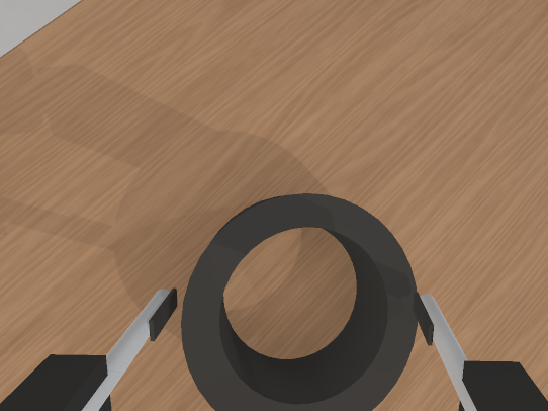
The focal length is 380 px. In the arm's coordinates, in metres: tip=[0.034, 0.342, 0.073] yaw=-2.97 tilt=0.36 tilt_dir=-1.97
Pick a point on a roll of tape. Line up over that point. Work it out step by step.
Roll of tape: at (325, 372)
Where the gripper would land: (284, 279)
Error right in the image ≈ 0.019 m
Error up in the image ≈ -0.041 m
Image right, in the arm's axes = (cos(yaw), sin(yaw)) = (cos(-2.97), sin(-2.97)) = (-0.985, -0.171)
Image up, in the arm's axes = (-sin(yaw), cos(yaw)) = (0.171, -0.985)
Move = error right * image right + error up * image up = 0.019 * (-0.985, -0.171) + (-0.041) * (0.171, -0.985) = (-0.026, 0.037) m
Target = tip + move = (0.034, 0.342) + (-0.026, 0.037) = (0.008, 0.379) m
Length of the move = sqrt((-0.026)^2 + 0.037^2) = 0.045 m
Lined up already (within 0.02 m)? 0.045 >= 0.02, so no
